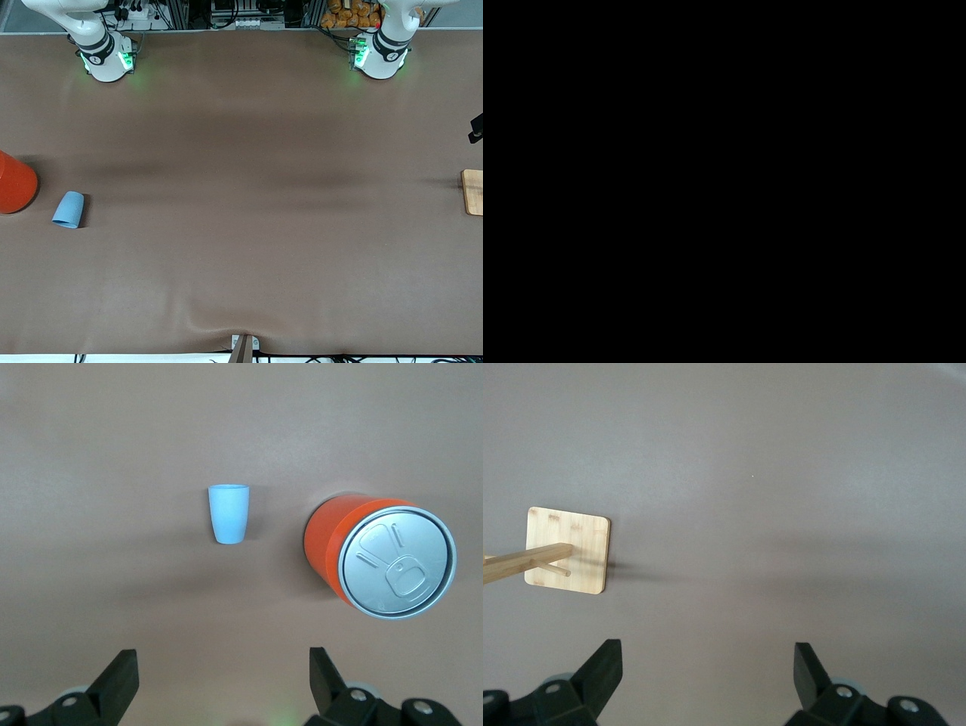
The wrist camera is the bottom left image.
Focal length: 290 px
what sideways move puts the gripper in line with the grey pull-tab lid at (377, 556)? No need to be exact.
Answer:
Right 0.20 metres.
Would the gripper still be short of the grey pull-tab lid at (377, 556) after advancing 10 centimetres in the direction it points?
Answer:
Yes.
